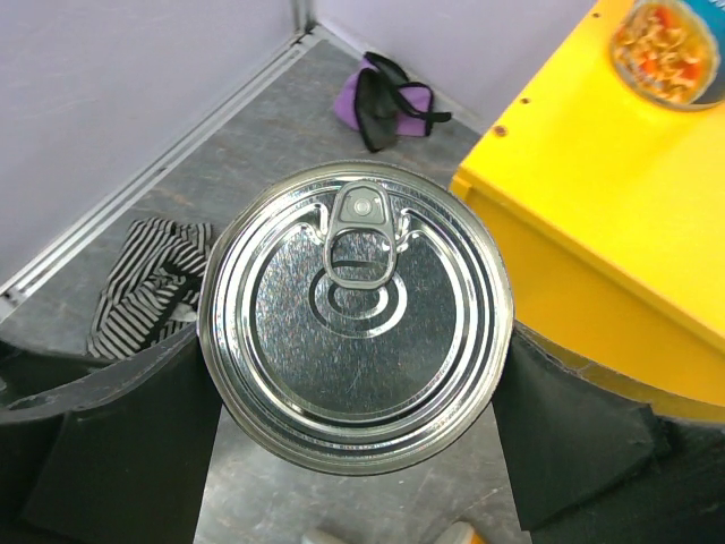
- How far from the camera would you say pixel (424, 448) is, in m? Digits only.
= 0.108
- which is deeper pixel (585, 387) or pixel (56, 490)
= pixel (585, 387)
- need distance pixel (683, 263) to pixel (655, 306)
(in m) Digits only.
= 0.028
